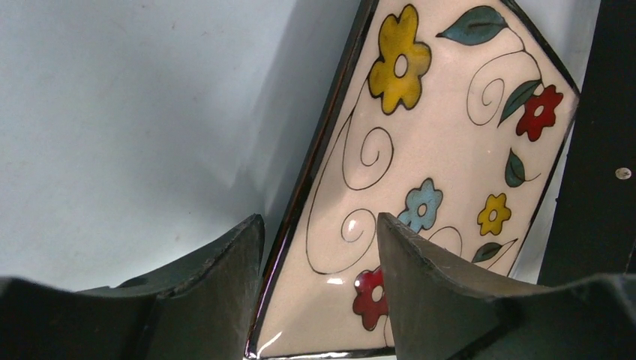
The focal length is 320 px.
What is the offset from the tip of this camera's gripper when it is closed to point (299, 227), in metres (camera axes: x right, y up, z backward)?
(-0.007, -0.004, -0.003)

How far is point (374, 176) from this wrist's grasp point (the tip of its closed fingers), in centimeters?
4.1

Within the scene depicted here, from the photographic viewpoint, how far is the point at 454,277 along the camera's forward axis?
7.4 cm

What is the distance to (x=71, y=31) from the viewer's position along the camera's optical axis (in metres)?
0.101

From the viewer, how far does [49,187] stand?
0.354 feet

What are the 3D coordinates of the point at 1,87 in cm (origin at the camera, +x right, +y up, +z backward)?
(-9.6, 2.8, -9.6)

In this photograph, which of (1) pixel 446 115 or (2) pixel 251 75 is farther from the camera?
(1) pixel 446 115

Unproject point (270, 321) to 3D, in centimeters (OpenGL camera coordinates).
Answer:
(-2.4, -6.6, -15.2)

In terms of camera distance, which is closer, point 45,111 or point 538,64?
point 45,111

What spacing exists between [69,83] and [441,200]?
19.2 centimetres

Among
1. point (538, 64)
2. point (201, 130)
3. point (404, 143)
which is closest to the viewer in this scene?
point (201, 130)

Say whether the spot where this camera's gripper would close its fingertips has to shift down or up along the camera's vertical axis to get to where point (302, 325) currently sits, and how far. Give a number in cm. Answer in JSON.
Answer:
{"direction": "down", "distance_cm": 5.6}

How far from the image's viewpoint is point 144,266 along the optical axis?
13.0cm

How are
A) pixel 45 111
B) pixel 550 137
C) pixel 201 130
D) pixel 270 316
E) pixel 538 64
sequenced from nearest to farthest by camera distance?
pixel 45 111, pixel 201 130, pixel 270 316, pixel 538 64, pixel 550 137

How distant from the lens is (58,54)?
0.100m

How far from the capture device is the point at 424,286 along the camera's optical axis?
0.077 meters

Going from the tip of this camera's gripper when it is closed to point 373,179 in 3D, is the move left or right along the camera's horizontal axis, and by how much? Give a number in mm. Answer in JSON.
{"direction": "right", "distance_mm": 30}

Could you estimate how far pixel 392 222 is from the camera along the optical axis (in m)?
0.126

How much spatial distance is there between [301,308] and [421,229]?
0.089m

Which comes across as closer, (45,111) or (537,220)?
(45,111)

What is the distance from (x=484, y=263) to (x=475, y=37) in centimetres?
16.4

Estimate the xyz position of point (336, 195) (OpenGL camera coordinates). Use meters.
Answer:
(0.008, -0.007, -0.159)

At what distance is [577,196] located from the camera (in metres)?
0.241

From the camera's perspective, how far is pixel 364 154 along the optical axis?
0.159 meters

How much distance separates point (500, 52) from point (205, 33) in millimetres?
165

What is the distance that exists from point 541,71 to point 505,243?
0.416ft

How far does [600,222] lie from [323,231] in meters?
0.213
